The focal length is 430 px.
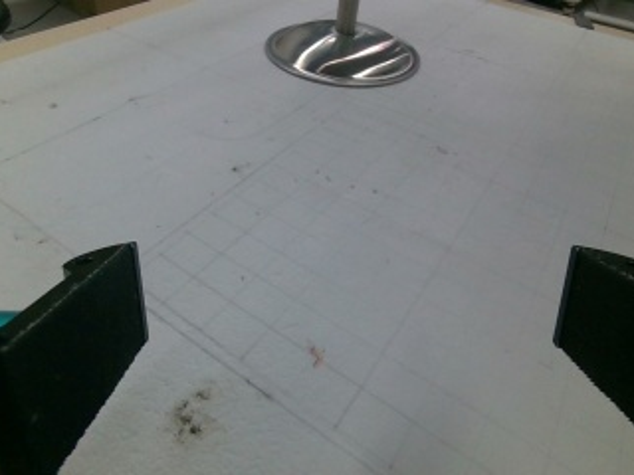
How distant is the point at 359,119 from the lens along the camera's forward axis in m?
0.332

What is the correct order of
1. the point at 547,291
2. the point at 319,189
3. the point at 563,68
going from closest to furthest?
the point at 547,291, the point at 319,189, the point at 563,68

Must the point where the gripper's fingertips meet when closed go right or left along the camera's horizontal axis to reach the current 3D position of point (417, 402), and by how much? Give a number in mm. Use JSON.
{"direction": "right", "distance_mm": 34}

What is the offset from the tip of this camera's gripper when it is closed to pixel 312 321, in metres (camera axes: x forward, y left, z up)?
(0.086, 0.009, -0.031)

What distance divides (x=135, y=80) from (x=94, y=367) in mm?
331

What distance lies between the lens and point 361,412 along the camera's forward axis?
0.171 meters

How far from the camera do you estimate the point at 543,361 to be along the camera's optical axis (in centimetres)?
19.6

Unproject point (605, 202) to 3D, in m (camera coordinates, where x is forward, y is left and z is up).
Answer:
(0.285, -0.189, 0.023)

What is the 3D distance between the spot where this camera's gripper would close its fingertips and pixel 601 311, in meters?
0.057

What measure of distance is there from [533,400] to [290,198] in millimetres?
161

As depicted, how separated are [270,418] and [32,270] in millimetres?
138

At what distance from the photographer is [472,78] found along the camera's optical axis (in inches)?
15.88

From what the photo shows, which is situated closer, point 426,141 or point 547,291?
point 547,291

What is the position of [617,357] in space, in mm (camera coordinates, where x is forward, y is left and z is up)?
(79, -55, -22)

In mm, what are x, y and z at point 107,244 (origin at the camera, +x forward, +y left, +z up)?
(221, 109, -4)

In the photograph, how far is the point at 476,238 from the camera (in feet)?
0.817

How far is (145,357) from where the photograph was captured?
0.587 ft

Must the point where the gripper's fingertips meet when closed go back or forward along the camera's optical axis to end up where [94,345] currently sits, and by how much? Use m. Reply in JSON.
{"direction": "back", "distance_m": 0.039}

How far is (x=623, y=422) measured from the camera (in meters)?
0.179

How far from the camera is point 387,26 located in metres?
0.480

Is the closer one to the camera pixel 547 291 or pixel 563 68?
pixel 547 291

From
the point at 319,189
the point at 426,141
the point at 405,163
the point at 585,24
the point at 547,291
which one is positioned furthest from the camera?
the point at 585,24

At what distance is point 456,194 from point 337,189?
7.6 cm

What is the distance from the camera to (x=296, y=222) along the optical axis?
0.802ft

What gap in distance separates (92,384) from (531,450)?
16.4cm

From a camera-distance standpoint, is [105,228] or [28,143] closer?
[105,228]

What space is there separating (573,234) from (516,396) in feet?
0.410
